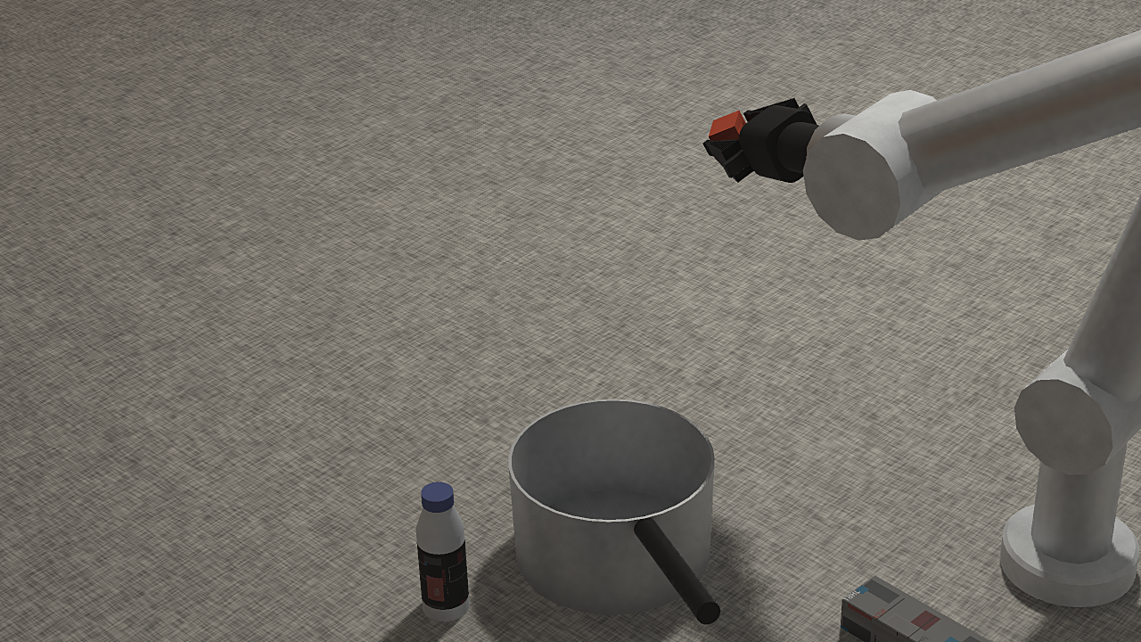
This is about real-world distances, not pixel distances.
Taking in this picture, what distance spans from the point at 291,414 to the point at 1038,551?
823 mm

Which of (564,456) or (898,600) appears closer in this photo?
(898,600)

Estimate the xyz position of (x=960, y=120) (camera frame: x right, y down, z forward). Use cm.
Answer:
(32.6, -16.7, 162.2)

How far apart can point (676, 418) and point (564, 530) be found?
0.638ft

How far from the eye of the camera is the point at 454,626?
185.1 cm

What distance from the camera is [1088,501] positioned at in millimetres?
1811

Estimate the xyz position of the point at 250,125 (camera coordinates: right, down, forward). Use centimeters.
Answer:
(-45.6, -27.9, 277.0)

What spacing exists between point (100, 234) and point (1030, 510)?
4.116 feet

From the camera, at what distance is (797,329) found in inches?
89.68

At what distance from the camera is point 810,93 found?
2811 mm

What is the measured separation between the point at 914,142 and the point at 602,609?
544mm

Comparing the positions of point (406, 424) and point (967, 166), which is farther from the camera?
point (406, 424)

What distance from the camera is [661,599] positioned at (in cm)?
186.4

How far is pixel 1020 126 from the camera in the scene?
5.240 ft

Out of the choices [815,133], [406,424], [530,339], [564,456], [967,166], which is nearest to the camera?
[967,166]

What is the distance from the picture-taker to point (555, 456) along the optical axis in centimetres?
197.5

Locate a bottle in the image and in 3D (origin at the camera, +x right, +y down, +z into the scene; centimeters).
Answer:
(441, 555), at (-12.0, 21.9, 181.3)

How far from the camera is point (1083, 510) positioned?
1818 mm
